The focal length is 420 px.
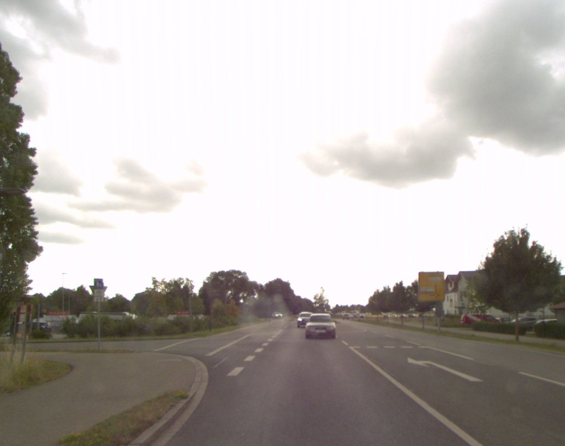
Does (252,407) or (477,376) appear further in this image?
(477,376)

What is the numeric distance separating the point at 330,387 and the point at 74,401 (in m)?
5.12

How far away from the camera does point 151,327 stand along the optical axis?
32729mm

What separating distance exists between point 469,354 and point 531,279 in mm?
13093

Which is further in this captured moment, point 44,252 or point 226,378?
point 44,252

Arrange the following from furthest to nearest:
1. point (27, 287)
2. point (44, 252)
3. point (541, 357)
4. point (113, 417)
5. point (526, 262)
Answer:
1. point (526, 262)
2. point (44, 252)
3. point (27, 287)
4. point (541, 357)
5. point (113, 417)

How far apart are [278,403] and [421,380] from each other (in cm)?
357

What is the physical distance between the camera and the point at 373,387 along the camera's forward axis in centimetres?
819

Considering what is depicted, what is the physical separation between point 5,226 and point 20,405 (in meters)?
15.2

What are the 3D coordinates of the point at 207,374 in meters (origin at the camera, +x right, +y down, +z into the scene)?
(-2.07, 4.20, 11.18)

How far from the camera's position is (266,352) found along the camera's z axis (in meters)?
16.5

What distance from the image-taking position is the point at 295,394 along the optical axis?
803cm

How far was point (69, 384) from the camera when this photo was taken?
32.7 ft

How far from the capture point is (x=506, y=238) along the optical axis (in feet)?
88.3

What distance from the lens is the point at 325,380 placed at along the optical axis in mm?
9408

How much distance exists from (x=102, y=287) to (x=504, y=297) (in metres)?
23.3

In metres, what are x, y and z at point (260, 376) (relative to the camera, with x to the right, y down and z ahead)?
(-0.56, 4.00, 10.49)

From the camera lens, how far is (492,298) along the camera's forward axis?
85.3ft

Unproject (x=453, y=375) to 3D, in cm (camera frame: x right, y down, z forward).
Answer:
(416, 364, 941)

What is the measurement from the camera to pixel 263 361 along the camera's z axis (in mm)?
13585

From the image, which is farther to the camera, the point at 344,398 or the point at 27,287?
the point at 27,287

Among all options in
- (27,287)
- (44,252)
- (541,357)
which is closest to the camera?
(541,357)

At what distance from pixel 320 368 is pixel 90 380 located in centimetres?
607
